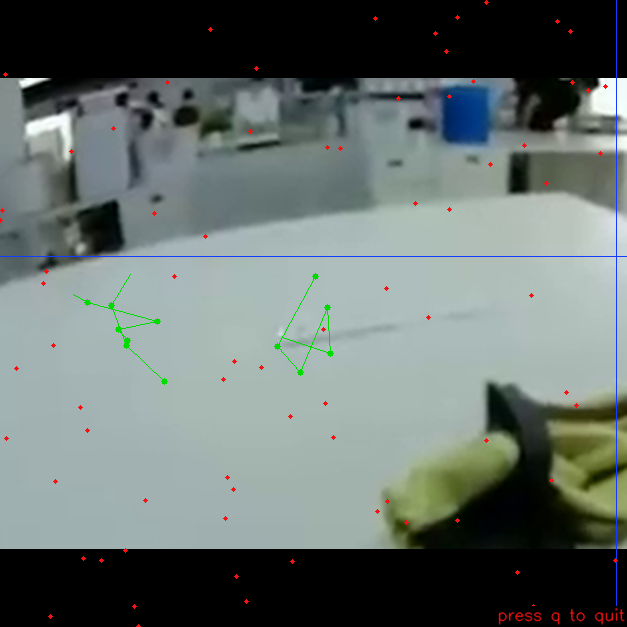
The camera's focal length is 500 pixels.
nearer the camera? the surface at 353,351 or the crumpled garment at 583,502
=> The crumpled garment at 583,502.
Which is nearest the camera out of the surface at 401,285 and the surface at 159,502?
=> The surface at 159,502.
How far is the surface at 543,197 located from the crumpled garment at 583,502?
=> 1026 mm.
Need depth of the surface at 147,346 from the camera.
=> 650 mm.
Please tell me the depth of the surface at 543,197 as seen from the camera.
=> 1106 mm.
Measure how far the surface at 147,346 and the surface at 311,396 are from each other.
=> 289 mm.
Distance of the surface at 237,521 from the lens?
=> 337 mm.
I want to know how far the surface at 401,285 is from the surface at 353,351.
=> 184 mm.
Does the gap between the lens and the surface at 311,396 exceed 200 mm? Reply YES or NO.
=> YES.
